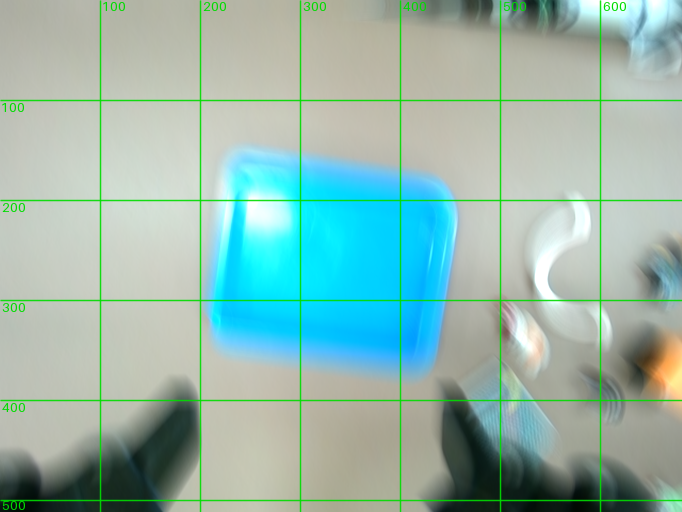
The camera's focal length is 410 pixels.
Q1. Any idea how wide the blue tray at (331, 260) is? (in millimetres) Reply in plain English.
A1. I'd say 332 millimeters.

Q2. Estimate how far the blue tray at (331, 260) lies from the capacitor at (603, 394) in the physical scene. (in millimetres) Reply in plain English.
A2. I get 456 millimeters.

